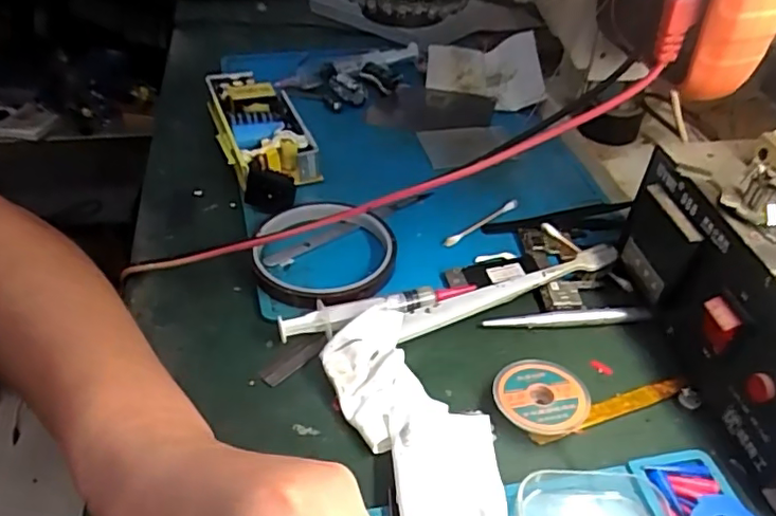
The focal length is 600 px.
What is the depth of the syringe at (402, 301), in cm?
32.7
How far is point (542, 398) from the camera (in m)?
0.290
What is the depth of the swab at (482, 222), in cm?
40.1
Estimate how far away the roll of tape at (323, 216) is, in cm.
35.5
